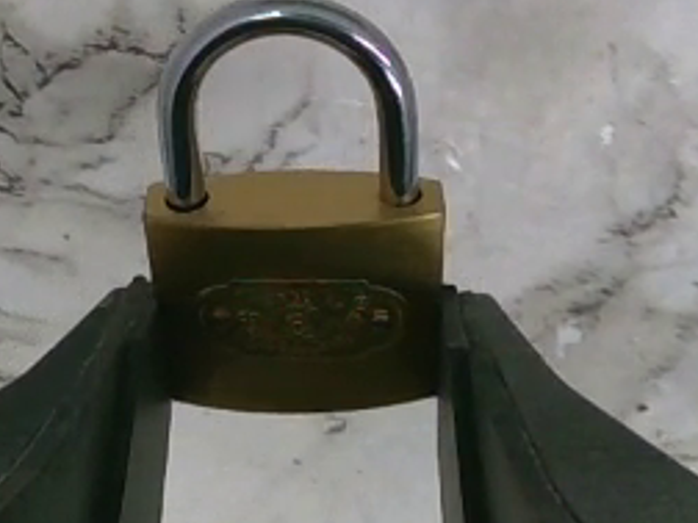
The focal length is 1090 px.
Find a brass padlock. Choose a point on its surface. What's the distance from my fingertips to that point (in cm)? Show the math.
Where the fingertips would meet: at (306, 317), depth: about 14.9 cm
Brass padlock: at (300, 278), depth: about 13.6 cm
Forward = object depth - fingertip depth = 13.6 - 14.9 = -1.3 cm
Right of the fingertips: about 0.0 cm
Down from the fingertips: about -0.7 cm
Straight-line distance = sqrt(forward^2 + right^2 + down^2) = sqrt((-1.3)^2 + 0.0^2 + (-0.7)^2) = 1.5 cm
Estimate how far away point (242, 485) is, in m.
0.22
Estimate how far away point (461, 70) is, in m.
0.20
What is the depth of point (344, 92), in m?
0.19
